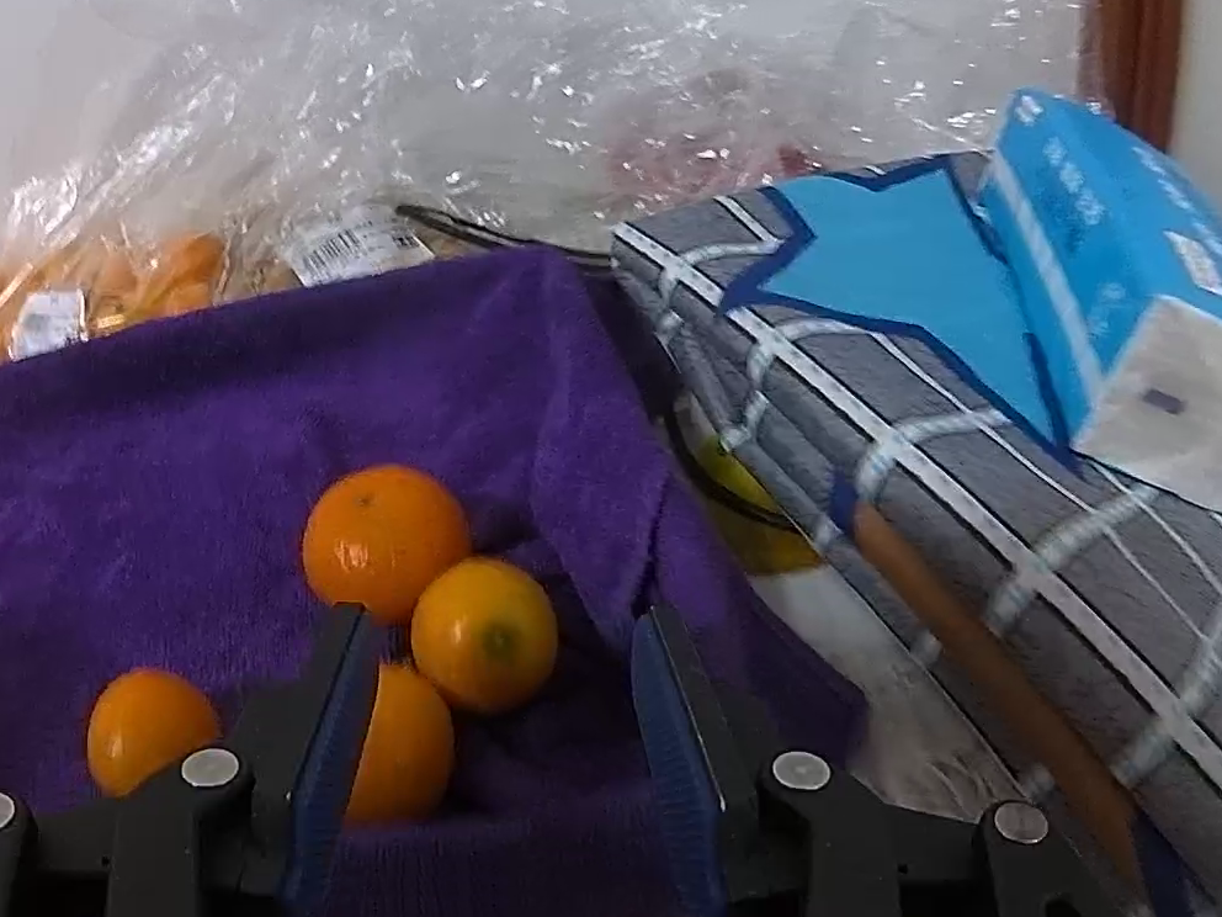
width of the yellow-orange fruit in scene: 3.2 centimeters
depth at the yellow-orange fruit: 15.0 centimeters
the towel-the blue tissue pack closer to camera: the blue tissue pack
